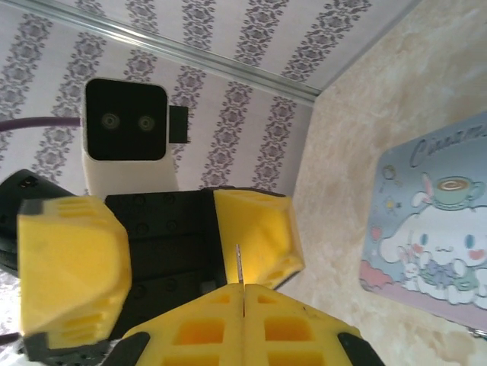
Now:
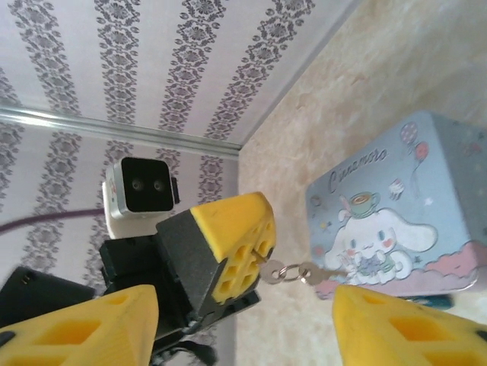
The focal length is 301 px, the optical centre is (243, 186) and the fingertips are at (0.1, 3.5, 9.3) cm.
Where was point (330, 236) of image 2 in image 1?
[395, 221]
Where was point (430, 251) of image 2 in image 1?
out of view
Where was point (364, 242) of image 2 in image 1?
[440, 243]
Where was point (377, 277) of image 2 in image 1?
[446, 292]
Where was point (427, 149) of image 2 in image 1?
out of view
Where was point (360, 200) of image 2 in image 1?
[451, 185]
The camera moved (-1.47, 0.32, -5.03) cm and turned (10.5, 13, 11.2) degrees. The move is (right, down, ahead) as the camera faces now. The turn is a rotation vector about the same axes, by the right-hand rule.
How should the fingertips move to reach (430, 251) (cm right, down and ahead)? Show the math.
In image 1: out of view, so can't triangulate
Estimated depth ≈ 20.0 cm
Right of the camera ≈ 12.6 cm
Down from the camera ≈ 4.4 cm
Offset = (right, down, depth) - fingertips = (12.6, 4.4, 20.0) - (0.1, 3.5, 9.3) = (12.5, 0.9, 10.7) cm
Would the fingertips close on that exact spot? no
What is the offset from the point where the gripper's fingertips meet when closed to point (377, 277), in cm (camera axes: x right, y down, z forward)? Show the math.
In image 1: (446, 292)
Lens distortion: small
Without the rotation = (446, 292) rotated by (-10.5, -13, -11.2) degrees = (389, 306)
Shift in y = 306 - 277 = 29 px
Pixels from centre = 306 - 186 = 120 px
Depth = (focal length · move down - pixels from centre · move ahead) / shift = (301 · 0.32 - 120 · (-5.03)) / 29 = (96.32 - (-603.6)) / 29 = 699.92 / 29 = 24.1 cm
Right of the camera ≈ 10.9 cm
Down from the camera ≈ 7.4 cm
Offset = (right, down, depth) - fingertips = (10.9, 7.4, 24.1) - (0.1, 3.5, 9.3) = (10.8, 3.9, 14.8) cm
Would the fingertips close on that exact spot? no
